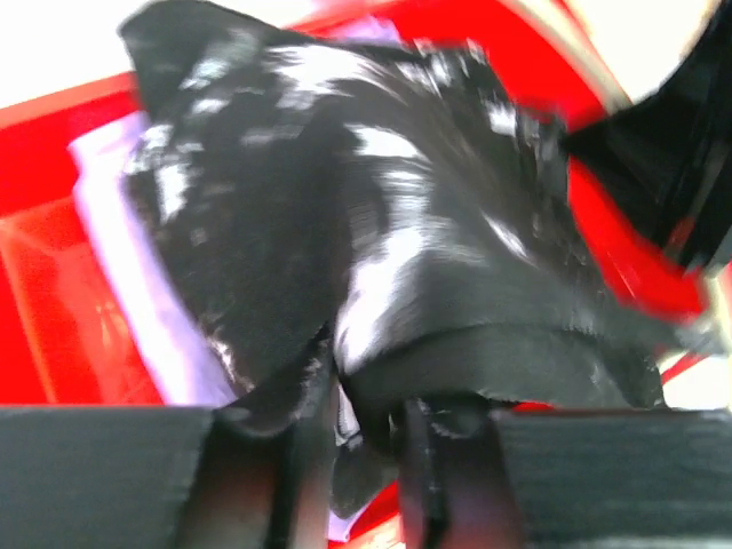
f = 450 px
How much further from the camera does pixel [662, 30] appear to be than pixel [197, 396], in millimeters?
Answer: ~173 millimetres.
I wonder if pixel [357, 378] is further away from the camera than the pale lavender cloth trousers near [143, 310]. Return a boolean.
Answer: False
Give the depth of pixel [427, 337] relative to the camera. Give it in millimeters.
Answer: ~110 millimetres.
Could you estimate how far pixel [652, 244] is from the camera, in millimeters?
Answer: ~181 millimetres.
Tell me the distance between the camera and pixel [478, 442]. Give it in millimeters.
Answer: ~43 millimetres.
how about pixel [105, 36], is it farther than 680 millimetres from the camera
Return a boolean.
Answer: False
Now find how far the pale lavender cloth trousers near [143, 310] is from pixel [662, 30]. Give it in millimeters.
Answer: ~480 millimetres.
